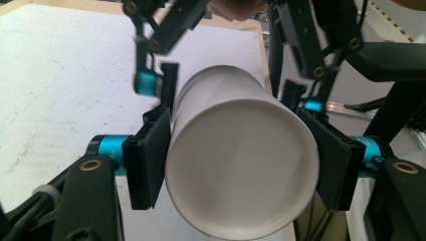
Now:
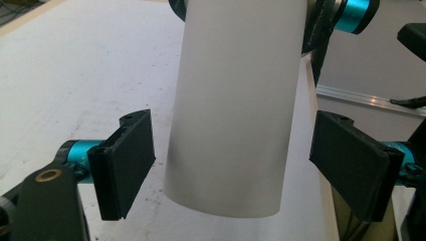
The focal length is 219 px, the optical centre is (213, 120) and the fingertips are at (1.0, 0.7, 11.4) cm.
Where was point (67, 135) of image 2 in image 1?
[13, 161]
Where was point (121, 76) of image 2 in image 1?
[77, 94]
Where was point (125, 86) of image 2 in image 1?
[81, 105]
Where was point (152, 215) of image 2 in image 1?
out of view
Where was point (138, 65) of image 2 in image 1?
[96, 82]
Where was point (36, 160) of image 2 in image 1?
out of view
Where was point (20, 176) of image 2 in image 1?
out of view
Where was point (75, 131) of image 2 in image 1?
[22, 156]
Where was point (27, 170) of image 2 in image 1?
out of view
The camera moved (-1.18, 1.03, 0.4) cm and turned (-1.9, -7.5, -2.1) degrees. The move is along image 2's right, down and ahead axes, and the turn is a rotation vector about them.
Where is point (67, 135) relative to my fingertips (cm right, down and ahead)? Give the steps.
Match in image 1: (13, 161)
Lens distortion: small
Corrected for the turn = (13, 161) rotated by (1.9, 7.5, 2.1) degrees = (60, 144)
Shift in y = 144 - 135 = 9 px, too small to triangulate
Depth ≈ 23.7 cm
Right of the camera = (x - centre x) × depth / focal length = (67 - 213) × 23.7 / 219 = -15.8 cm
Down from the camera = (y - centre y) × depth / focal length = (135 - 120) × 23.7 / 219 = 1.6 cm
Offset = (right, down, depth) - fingertips = (-15.8, 1.6, 23.7) - (1.0, 0.7, 11.4) = (-16.8, 0.9, 12.3) cm
Between the fingers? no
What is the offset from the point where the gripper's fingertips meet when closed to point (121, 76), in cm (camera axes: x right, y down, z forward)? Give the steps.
Match in image 1: (77, 94)
Lens distortion: small
Corrected for the turn = (77, 94) rotated by (1.9, 7.5, 2.1) degrees = (114, 84)
Shift in y = 84 - 76 = 8 px, too small to triangulate
Depth ≈ 30.3 cm
Right of the camera = (x - centre x) × depth / focal length = (121 - 213) × 30.3 / 219 = -12.7 cm
Down from the camera = (y - centre y) × depth / focal length = (76 - 120) × 30.3 / 219 = -6.1 cm
Offset = (right, down, depth) - fingertips = (-12.7, -6.1, 30.3) - (1.0, 0.7, 11.4) = (-13.7, -6.8, 18.9) cm
Between the fingers? no
